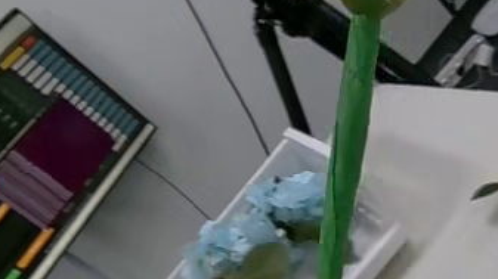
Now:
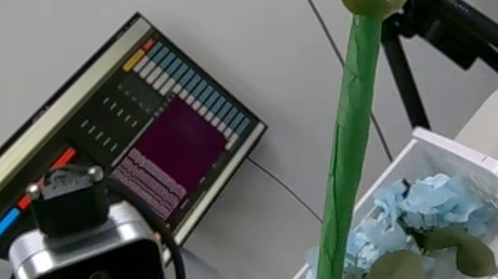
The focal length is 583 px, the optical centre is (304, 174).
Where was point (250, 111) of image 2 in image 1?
[139, 112]
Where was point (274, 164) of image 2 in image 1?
[163, 165]
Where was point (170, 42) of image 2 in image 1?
[53, 40]
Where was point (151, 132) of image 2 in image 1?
[32, 133]
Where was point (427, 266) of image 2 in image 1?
[295, 256]
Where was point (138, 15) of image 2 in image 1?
[16, 11]
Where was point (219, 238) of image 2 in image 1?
[107, 241]
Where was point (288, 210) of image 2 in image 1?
[179, 211]
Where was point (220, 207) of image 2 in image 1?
[108, 210]
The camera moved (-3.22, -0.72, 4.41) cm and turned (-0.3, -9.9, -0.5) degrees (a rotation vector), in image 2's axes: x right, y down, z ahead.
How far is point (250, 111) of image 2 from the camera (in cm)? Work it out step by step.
Match in image 1: (139, 112)
Lens distortion: small
With the camera's turn undone = (139, 112) rotated by (0.3, 9.9, 0.5) degrees = (244, 110)
Shift in x = 244 - 250 = -6 px, too small to triangulate
Estimated depth ≈ 219.6 cm
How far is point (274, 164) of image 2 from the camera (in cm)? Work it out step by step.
Match in image 1: (163, 165)
Lens distortion: small
With the camera's turn undone = (163, 165) rotated by (0.3, 9.9, 0.5) degrees = (266, 161)
Shift in x = 266 - 274 = -8 px, too small to triangulate
Estimated depth ≈ 232.9 cm
